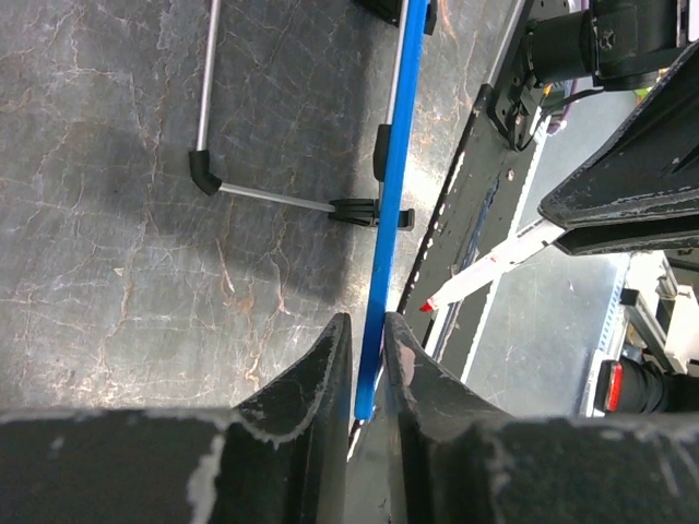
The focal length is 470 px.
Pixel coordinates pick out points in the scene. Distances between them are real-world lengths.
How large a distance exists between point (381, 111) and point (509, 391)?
1.172 feet

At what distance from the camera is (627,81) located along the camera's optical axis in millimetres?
413

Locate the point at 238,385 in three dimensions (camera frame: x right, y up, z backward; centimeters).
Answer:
(-7.0, -7.8, -30.2)

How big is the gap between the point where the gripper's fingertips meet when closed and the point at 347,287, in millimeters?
206

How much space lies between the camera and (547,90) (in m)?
0.502

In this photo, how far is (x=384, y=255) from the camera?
142 mm

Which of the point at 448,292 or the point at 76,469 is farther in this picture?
the point at 448,292

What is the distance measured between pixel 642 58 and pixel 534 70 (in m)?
0.107

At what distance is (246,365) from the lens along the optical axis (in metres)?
0.303

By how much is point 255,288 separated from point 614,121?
624 millimetres

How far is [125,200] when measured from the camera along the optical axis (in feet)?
0.806

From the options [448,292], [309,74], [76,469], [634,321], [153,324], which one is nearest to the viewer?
[76,469]

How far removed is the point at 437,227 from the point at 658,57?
23.4 cm

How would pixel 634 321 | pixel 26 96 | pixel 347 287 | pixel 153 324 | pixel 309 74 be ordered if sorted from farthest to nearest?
pixel 634 321
pixel 347 287
pixel 309 74
pixel 153 324
pixel 26 96

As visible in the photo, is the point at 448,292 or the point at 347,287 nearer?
the point at 448,292

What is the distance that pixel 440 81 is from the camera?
1.321ft

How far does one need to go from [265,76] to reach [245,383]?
7.56 inches

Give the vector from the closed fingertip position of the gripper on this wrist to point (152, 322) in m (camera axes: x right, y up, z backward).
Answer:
(-0.112, -0.014, -0.112)

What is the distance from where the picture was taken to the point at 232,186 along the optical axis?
281mm

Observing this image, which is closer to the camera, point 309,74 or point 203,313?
point 203,313

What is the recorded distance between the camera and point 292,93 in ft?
1.001

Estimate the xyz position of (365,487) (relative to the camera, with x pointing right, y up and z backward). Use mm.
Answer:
(13, -186, -387)

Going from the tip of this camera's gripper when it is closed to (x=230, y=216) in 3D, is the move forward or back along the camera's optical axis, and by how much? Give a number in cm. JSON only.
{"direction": "forward", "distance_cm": 13.7}

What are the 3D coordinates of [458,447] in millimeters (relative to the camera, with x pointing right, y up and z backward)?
(8, -13, -33)

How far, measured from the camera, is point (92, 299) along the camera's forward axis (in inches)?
9.46

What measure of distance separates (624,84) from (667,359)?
0.735 m

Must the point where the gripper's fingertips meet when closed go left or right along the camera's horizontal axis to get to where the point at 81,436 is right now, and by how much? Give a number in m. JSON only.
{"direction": "left", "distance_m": 0.024}
